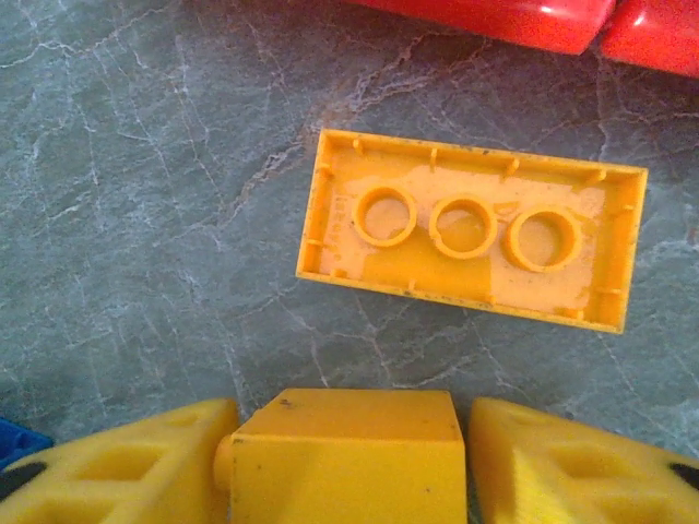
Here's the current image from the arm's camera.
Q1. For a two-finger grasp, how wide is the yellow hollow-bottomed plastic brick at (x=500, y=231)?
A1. 3.1 cm

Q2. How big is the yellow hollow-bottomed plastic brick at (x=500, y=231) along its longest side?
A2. 6.3 cm

